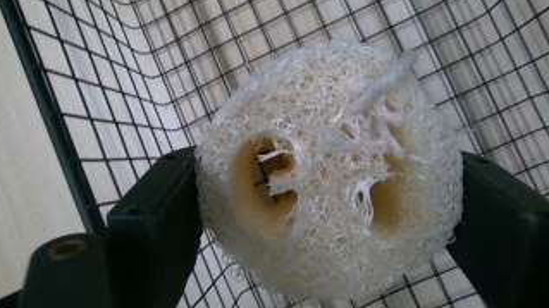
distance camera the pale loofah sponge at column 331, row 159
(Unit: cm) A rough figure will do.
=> I'd say 7 cm.
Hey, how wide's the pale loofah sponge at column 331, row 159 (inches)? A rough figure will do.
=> About 2 in.
